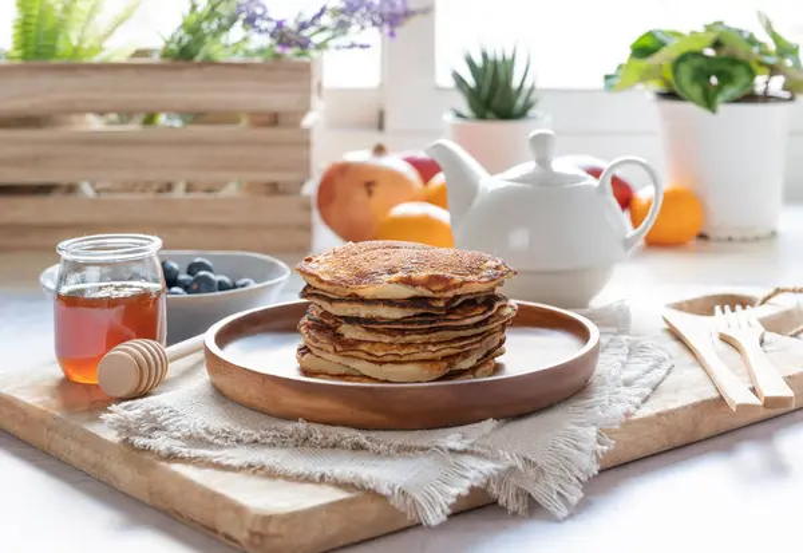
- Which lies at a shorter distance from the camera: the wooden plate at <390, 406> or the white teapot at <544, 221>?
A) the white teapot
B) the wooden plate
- B)
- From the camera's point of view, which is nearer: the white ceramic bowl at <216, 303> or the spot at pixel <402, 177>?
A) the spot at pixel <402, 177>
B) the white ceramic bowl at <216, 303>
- B)
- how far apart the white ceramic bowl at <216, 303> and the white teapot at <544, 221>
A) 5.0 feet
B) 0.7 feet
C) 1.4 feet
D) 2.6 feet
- B)
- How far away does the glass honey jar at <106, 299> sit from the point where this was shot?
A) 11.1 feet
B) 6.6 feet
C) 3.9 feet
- C)
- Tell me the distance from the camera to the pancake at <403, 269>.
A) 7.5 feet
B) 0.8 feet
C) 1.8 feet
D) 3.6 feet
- D)
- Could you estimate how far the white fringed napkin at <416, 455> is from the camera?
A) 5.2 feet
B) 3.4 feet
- B)
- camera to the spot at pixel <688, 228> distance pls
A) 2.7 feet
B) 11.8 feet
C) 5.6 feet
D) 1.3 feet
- C)
